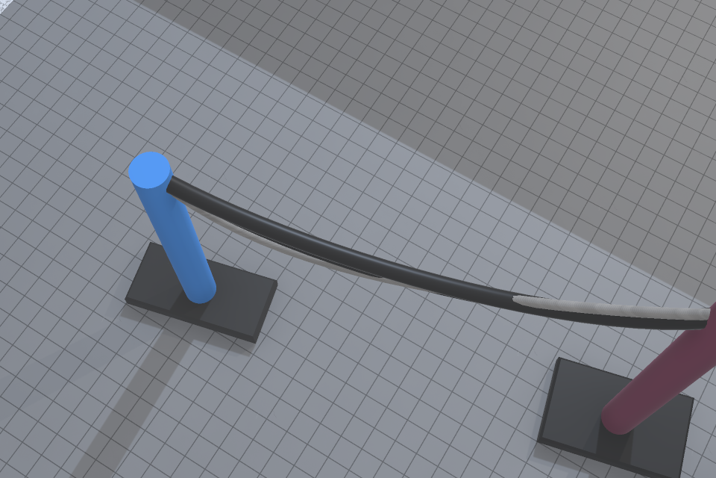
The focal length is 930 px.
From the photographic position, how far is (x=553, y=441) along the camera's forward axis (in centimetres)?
73.9

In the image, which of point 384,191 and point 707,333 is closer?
point 707,333

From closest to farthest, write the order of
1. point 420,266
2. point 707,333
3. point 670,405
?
point 707,333 < point 670,405 < point 420,266

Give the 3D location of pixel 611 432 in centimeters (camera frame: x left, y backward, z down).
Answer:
(-20.2, -74.1, 15.4)

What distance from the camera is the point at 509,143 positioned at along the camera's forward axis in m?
0.862

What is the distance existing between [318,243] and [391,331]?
0.201 metres

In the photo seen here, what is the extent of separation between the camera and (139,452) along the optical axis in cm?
74.9

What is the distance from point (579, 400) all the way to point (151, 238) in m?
0.392

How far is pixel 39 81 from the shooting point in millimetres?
887

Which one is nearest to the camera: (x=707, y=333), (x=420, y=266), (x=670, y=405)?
(x=707, y=333)

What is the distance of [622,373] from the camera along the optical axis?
2.547 ft

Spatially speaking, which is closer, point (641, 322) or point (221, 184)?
point (641, 322)

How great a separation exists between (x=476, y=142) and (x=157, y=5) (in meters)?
0.345

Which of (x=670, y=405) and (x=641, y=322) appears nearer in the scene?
(x=641, y=322)

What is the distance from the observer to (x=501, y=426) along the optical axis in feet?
2.487

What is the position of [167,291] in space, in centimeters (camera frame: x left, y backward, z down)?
(16.1, -78.7, 4.5)

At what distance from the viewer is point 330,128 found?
86.8cm

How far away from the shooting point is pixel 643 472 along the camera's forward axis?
0.732m

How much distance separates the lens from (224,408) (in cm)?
76.3

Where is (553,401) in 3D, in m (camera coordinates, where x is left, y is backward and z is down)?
(-0.158, -0.751, 0.131)

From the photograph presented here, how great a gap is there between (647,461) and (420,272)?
0.894 ft

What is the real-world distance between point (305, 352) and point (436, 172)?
0.676 ft

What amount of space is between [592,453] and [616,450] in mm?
19
